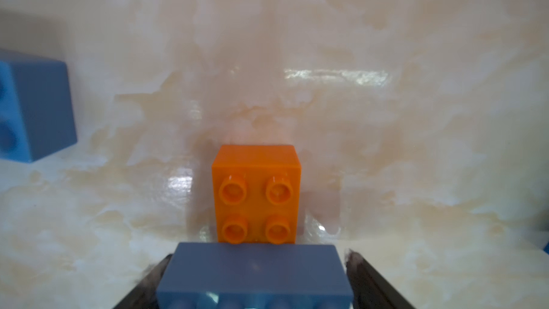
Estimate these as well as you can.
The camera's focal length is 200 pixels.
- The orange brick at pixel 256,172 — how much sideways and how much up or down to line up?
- Left 0.1 centimetres, up 5.0 centimetres
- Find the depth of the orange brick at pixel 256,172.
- About 7.2 centimetres
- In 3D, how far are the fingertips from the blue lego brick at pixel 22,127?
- About 10.2 centimetres
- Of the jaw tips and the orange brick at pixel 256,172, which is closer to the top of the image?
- The orange brick at pixel 256,172
